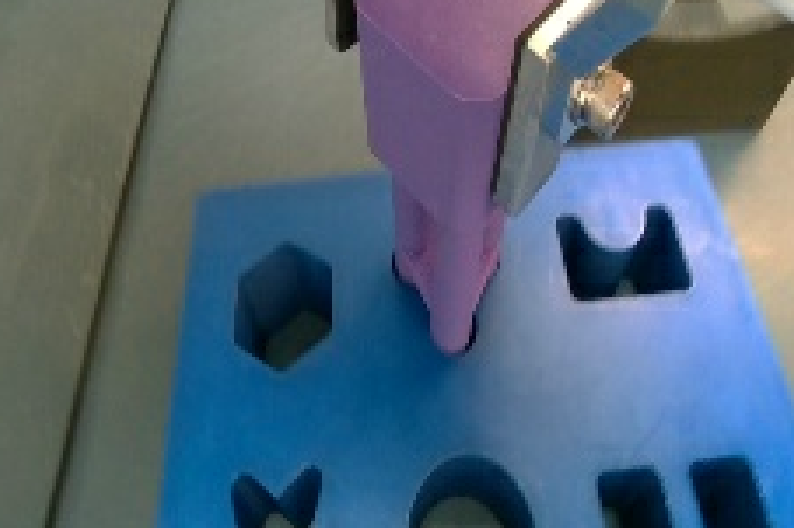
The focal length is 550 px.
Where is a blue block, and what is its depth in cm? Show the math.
Position in the image: (620, 368)
Endpoints: (176, 395), (785, 395)
Apparent size = 785 - 176 = 609 px
True size ~ 22.5 cm
Depth = focal length * true size / apparent size = 550 * 22.5 / 609 = 20.3 cm
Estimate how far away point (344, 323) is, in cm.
21.7
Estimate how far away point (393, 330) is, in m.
0.215
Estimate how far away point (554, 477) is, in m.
0.189
